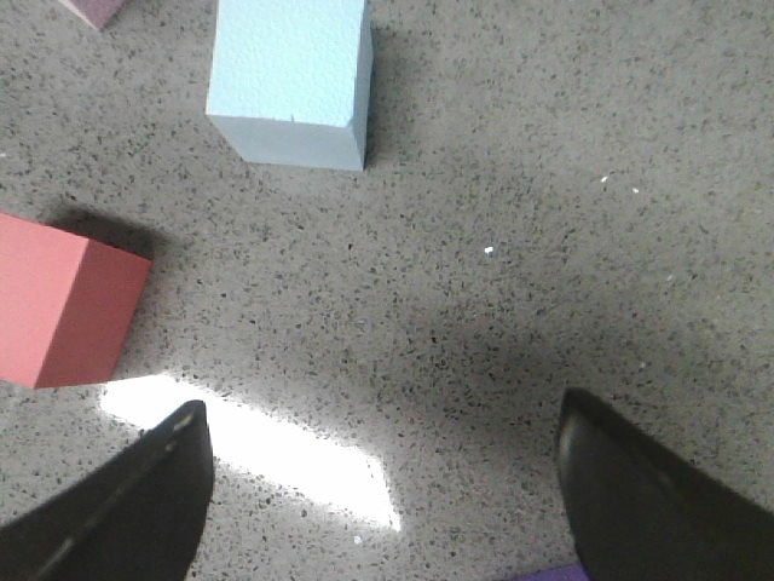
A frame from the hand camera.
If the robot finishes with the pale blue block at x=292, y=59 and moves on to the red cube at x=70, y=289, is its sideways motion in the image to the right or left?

Left

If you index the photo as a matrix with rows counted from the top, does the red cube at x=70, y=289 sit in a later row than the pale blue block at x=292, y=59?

Yes

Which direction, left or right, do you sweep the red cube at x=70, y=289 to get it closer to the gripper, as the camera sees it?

Right

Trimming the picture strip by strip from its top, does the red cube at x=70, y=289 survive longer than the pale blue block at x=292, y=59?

Yes

